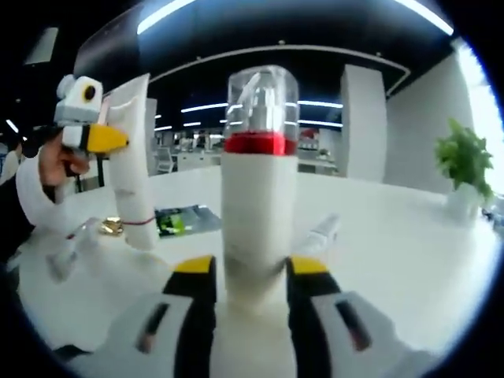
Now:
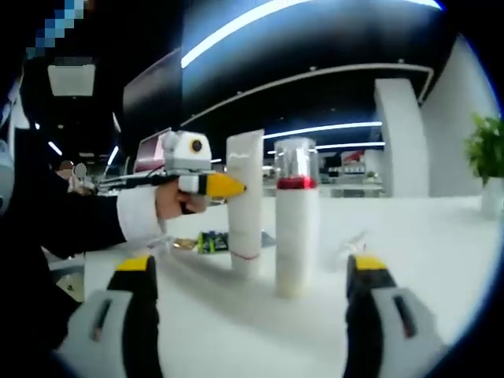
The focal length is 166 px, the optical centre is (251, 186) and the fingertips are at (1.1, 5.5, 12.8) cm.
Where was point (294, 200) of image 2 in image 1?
[252, 169]
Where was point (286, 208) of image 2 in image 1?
[238, 179]
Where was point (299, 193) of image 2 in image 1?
[261, 160]
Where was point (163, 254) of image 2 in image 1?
[88, 245]
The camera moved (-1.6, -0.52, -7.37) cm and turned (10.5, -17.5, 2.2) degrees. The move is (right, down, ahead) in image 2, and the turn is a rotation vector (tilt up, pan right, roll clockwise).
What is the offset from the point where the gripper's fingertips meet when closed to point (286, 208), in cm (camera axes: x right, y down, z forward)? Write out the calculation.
In image 1: (238, 179)
Lens distortion: small
Without the rotation = (238, 179) rotated by (-10.5, 17.5, -2.2) degrees = (290, 210)
Parallax in x = 290 − 286 = 4 px, too small to triangulate
Depth ≈ 15.3 cm
Right of the camera = (x − centre x) × depth ÷ focal length = (286 − 251) × 15.3 ÷ 166 = 3.2 cm
Down from the camera = (y − centre y) × depth ÷ focal length = (208 − 186) × 15.3 ÷ 166 = 2.0 cm
Offset = (right, down, depth) − fingertips = (3.2, 2.0, 15.3) − (1.1, 5.5, 12.8) = (2.1, -3.5, 2.5) cm
Between the fingers? no
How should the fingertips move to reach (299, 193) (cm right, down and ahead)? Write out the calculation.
In image 1: (261, 160)
Lens distortion: too large to triangulate
Depth ≈ 14.7 cm
Right of the camera ≈ 4.4 cm
Down from the camera ≈ 0.6 cm
Offset = (right, down, depth) − fingertips = (4.4, 0.6, 14.7) − (1.1, 5.5, 12.8) = (3.3, -4.9, 1.9) cm
Between the fingers? no
